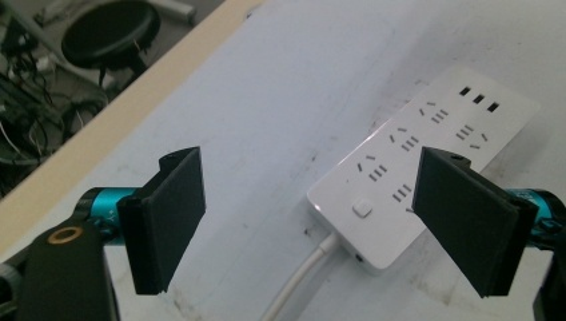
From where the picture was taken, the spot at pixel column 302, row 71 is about 14 inches away.
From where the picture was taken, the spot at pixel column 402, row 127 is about 10 inches away.
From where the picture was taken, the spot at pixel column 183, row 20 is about 61 inches away.
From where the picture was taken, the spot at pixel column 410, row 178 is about 10 inches away.
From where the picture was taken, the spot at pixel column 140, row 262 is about 3 inches away.
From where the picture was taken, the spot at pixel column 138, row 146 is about 13 inches away.
